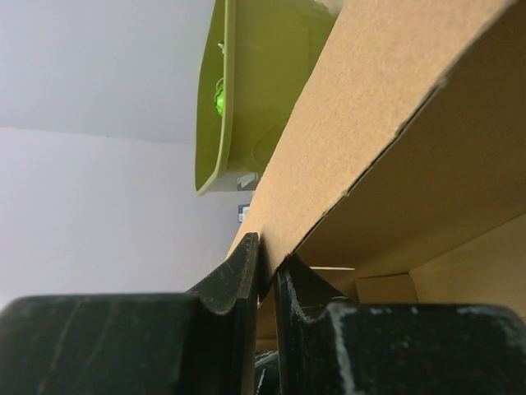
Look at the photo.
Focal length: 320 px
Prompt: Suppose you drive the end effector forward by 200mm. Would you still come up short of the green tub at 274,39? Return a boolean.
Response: True

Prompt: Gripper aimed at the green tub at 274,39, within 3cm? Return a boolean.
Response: False

